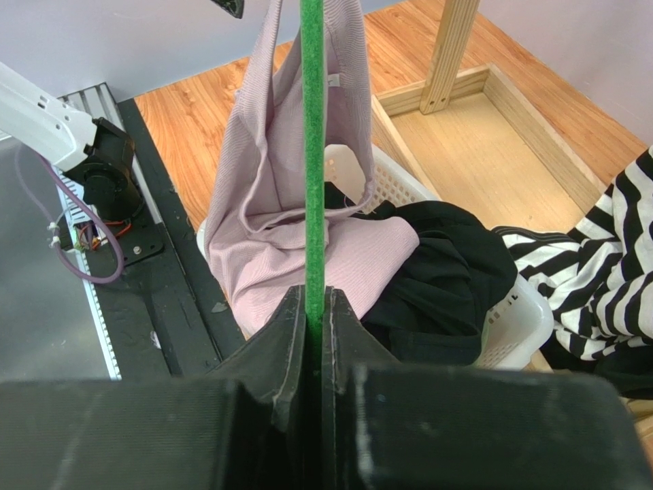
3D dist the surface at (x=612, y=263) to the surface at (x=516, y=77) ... 44.8 cm
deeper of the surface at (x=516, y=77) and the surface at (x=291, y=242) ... the surface at (x=516, y=77)
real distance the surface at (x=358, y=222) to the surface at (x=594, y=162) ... 47.1 cm
